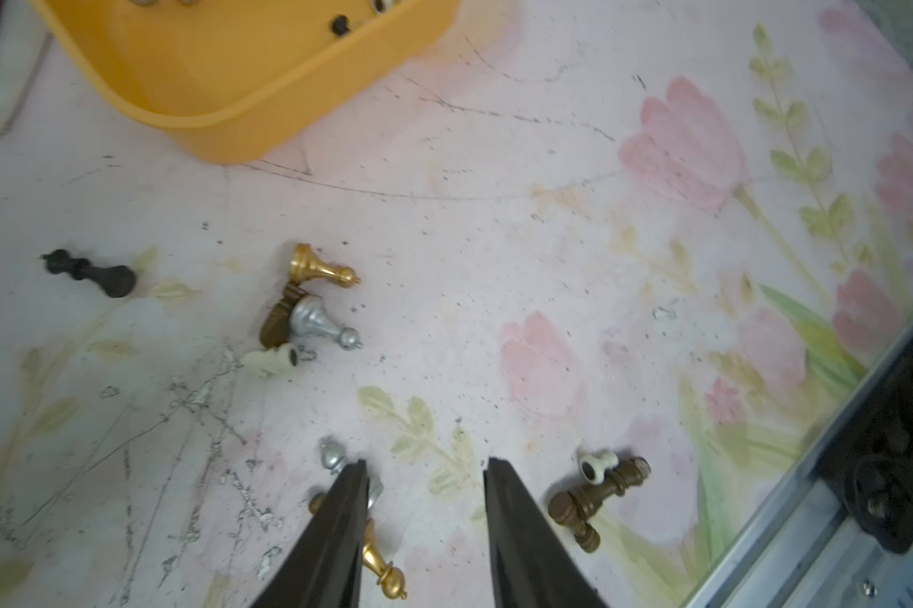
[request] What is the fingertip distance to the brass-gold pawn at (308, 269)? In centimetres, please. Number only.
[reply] 14.9
